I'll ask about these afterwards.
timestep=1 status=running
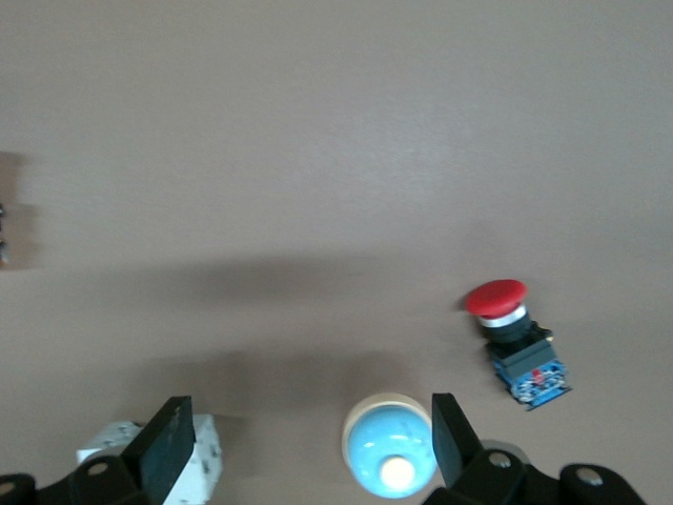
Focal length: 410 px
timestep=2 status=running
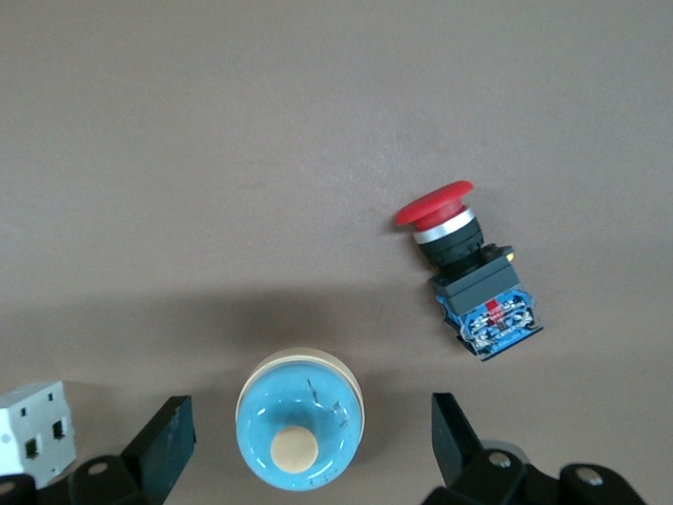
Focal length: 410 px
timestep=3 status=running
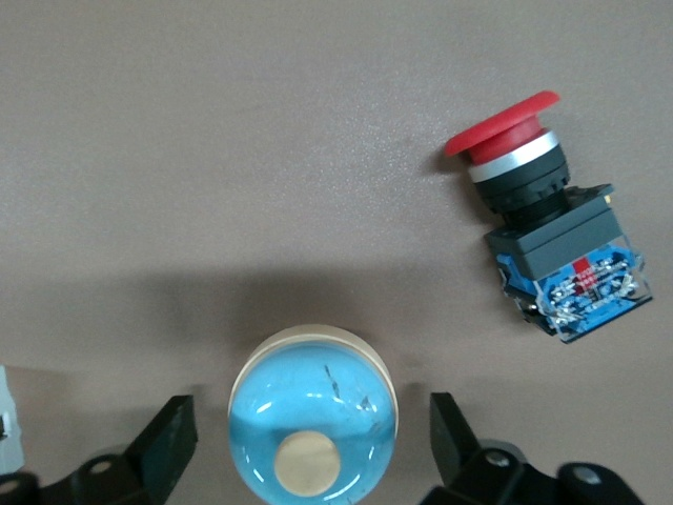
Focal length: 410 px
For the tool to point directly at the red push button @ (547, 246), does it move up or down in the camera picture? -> Up.
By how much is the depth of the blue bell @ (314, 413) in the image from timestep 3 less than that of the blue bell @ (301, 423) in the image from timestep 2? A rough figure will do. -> 5 centimeters.
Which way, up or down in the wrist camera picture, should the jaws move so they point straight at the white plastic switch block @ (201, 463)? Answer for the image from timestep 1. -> Down.
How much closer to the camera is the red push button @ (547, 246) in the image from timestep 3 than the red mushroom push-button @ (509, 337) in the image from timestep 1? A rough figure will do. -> 12 centimeters.
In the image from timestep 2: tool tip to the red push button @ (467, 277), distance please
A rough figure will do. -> 9 centimeters.
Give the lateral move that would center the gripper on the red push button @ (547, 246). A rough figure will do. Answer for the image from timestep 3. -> 8 centimeters to the right.
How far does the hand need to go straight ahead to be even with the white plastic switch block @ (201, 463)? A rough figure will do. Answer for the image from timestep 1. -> 8 centimeters.
